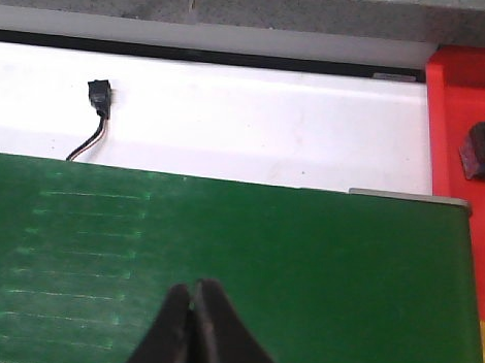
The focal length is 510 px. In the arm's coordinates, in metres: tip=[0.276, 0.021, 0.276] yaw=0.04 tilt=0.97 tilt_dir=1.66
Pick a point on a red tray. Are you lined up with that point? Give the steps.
Red tray: pixel (464, 76)
Spot straight below the gripper: below the image
Offset right in the image ≈ 0.225 m
Offset up in the image ≈ 0.302 m
Image right, in the arm's axes = (cos(yaw), sin(yaw)) = (cos(0.04), sin(0.04)) = (0.999, 0.040)
Image up, in the arm's axes = (-sin(yaw), cos(yaw)) = (-0.040, 0.999)
Move = offset right · image right + offset up · image up = 0.225 · (0.999, 0.040) + 0.302 · (-0.040, 0.999) = (0.213, 0.311) m
New position = tip + move = (0.276, 0.021) + (0.213, 0.311) = (0.489, 0.332) m
Distance to move = √(0.213² + 0.311²) = 0.377 m
Lined up (within 0.02 m)? 0.377 ≥ 0.02, so no
